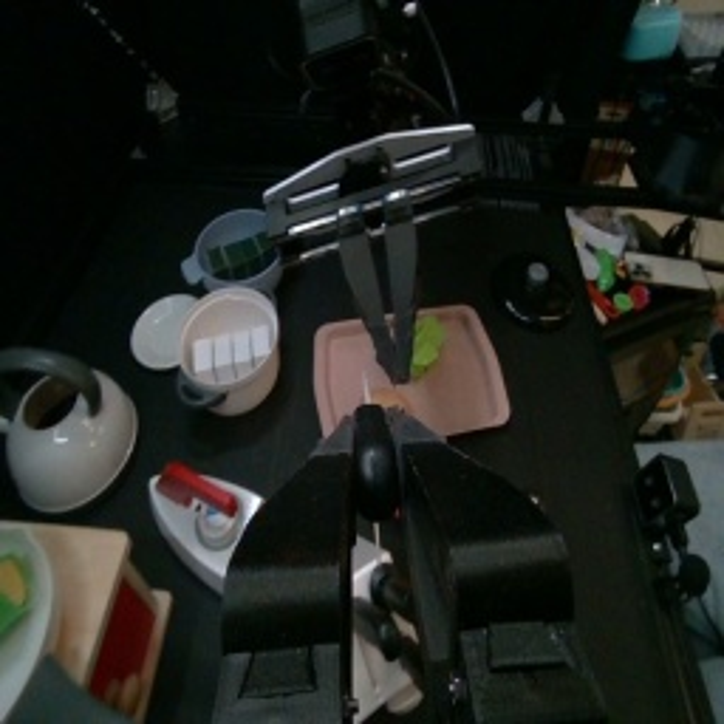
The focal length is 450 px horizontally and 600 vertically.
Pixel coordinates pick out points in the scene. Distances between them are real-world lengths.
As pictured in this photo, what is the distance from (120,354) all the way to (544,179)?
0.665m

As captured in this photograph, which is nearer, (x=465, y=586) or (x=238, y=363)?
(x=465, y=586)

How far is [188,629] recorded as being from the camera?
41.2cm

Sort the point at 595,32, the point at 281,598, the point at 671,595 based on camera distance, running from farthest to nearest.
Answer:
the point at 595,32 > the point at 671,595 > the point at 281,598

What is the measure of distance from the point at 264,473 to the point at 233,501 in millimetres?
95

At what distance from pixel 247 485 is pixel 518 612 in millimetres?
442

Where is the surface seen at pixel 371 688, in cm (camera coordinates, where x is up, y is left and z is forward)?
(-19.6, -0.7, 35.6)

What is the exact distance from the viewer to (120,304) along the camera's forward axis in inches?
24.36

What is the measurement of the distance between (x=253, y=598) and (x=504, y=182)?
0.728 meters

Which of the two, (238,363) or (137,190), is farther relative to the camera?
(137,190)

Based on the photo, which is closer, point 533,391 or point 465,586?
point 465,586

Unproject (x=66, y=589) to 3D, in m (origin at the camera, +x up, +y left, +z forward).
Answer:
(-0.117, 0.205, 0.304)

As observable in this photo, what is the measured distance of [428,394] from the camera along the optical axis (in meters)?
0.529

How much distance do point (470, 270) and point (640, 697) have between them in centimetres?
42.1

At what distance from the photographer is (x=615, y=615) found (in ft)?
1.355

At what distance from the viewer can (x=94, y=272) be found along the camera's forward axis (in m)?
0.651

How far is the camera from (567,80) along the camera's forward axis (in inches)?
28.80

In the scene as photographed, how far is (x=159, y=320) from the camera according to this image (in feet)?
1.949

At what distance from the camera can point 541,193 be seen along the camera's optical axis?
704 millimetres

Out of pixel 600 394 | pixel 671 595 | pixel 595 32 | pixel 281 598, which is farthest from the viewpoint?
pixel 595 32

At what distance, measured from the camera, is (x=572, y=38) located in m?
0.693

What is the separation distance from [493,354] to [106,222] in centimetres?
61.2

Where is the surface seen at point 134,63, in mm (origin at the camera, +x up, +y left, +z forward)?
(397, 401, 770)
